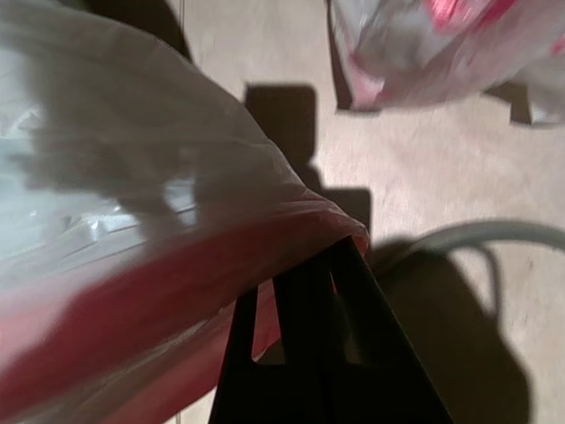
Q: Let me know the depth of the spot at (x=562, y=224).
A: About 339 millimeters.
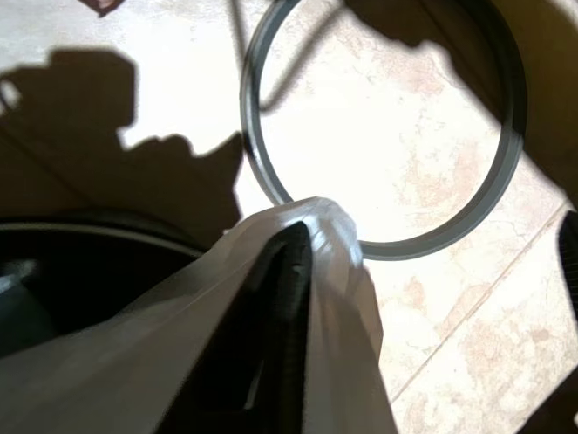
Q: Let me know the depth of the spot at (x=155, y=113).
A: About 476 millimeters.
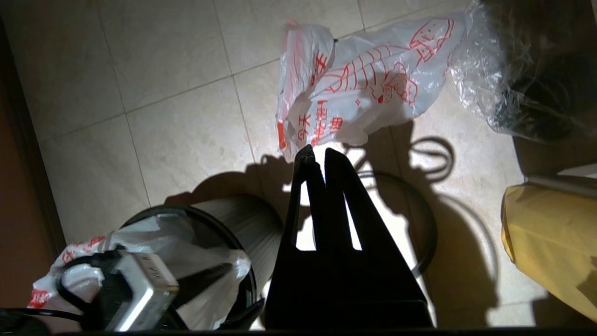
Q: Let me know the depth of the spot at (x=505, y=207).
A: About 569 millimeters.
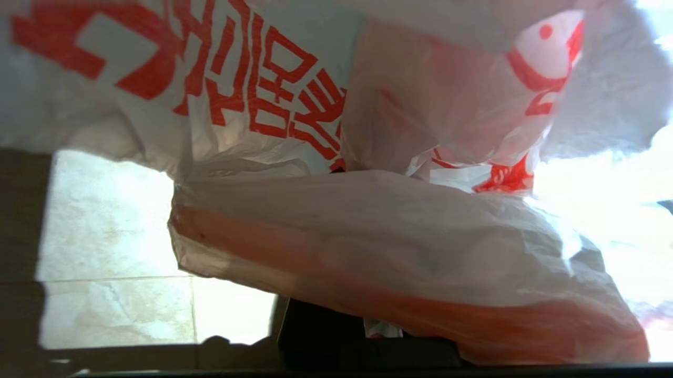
Q: Let me know the depth of the spot at (x=34, y=303).
A: About 394 millimeters.
